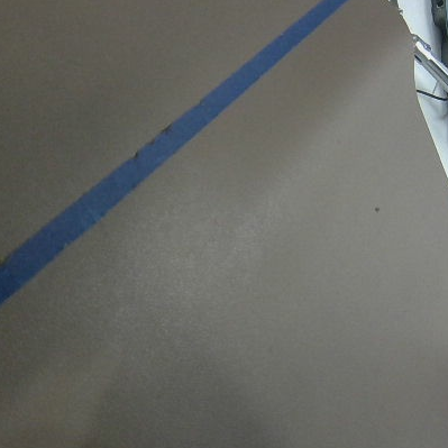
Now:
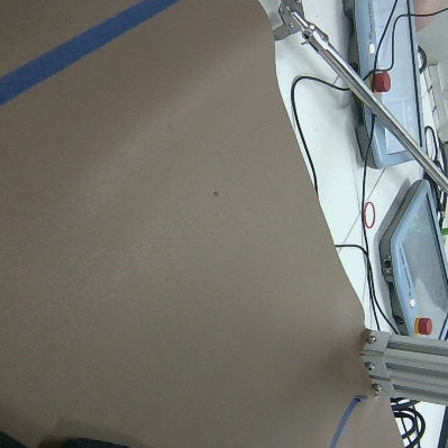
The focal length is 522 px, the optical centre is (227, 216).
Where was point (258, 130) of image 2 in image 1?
[405, 141]
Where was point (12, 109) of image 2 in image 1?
[212, 131]
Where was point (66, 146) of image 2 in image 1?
[256, 166]
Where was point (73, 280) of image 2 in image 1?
[272, 305]
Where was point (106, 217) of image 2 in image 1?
[292, 238]
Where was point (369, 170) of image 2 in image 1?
out of view
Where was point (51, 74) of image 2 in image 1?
[238, 94]
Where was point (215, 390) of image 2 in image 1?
[395, 419]
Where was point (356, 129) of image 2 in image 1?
out of view
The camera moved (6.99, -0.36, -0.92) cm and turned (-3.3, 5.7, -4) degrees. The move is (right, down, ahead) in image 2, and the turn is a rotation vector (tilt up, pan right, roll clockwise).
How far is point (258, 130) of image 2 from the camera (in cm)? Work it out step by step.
Same point in image 1: (405, 141)
Lens distortion: small
Without the rotation = (405, 141) rotated by (3.3, -5.7, 4) degrees = (356, 123)
Disparity in x = 356 - 258 = 98 px
Pixels from centre = 356 - 227 = 129 px
Depth = (focal length * move right - pixels from centre * move ahead) / disparity = (522 * 6.99 - 129 * (-0.92)) / 98 = (3648.78 - (-118.68)) / 98 = 3767.46 / 98 = 38.4 cm
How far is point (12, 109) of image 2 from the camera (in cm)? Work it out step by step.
Same point in image 1: (212, 131)
Lens distortion: small
Without the rotation = (212, 131) rotated by (3.3, -5.7, 4) degrees = (166, 96)
Disparity in x = 166 - 12 = 154 px
Pixels from centre = 166 - 227 = -61 px
Depth = (focal length * move right - pixels from centre * move ahead) / disparity = (522 * 6.99 - (-61) * (-0.92)) / 154 = (3648.78 - 56.12) / 154 = 3592.66 / 154 = 23.3 cm
